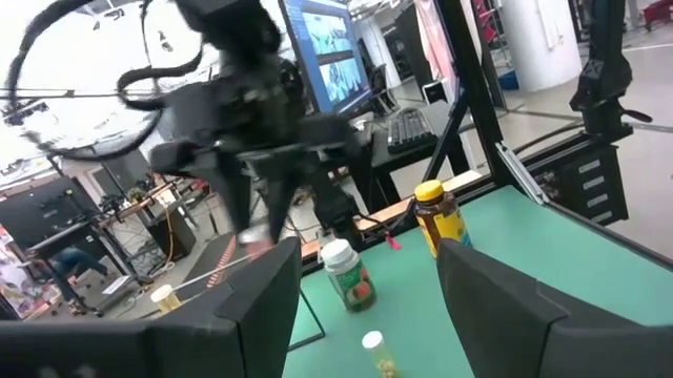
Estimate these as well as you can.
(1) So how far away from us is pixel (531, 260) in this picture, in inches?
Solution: 20.0 in, roughly.
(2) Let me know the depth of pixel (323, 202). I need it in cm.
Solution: Roughly 68.8 cm.
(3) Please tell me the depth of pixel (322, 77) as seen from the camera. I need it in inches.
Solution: Close to 41.3 in.
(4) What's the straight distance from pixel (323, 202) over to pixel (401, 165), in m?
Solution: Around 0.464 m.
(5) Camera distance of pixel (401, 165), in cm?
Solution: The camera is 107.9 cm from pixel (401, 165).
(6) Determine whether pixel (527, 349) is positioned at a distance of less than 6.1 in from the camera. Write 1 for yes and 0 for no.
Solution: 1
